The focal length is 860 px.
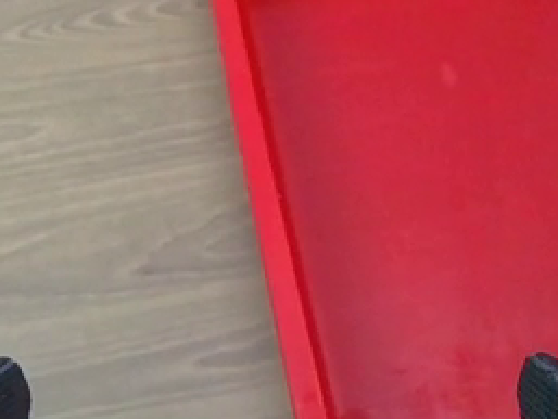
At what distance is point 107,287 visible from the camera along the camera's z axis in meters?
0.46

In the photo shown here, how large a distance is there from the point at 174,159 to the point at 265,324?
0.12 metres

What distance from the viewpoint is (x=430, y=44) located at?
0.52 m

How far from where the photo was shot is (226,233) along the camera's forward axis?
0.47 metres

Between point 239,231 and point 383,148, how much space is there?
0.10 m

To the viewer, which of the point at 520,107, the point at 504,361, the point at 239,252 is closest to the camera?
the point at 504,361

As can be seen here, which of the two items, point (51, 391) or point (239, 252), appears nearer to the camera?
point (51, 391)

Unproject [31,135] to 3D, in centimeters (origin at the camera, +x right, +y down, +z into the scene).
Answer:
(-14.7, -4.3, 51.3)

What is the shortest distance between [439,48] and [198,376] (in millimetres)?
245

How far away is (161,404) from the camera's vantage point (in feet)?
1.39

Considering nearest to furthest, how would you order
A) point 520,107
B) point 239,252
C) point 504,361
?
1. point 504,361
2. point 239,252
3. point 520,107

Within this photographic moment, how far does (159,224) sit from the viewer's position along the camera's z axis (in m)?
0.48

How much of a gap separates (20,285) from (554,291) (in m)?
0.28

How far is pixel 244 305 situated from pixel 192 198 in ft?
0.24

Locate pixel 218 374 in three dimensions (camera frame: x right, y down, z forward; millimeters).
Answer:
(-31, 84, 431)

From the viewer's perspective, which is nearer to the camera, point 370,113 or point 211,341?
point 211,341

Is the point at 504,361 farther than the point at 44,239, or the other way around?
the point at 44,239

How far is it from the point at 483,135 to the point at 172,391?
225mm

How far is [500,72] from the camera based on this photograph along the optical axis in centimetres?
50.8

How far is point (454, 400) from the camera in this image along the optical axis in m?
0.41

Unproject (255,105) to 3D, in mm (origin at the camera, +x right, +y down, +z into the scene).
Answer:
(-11, -50, 415)

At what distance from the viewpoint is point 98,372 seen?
43.6 centimetres

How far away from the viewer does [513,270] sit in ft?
1.46
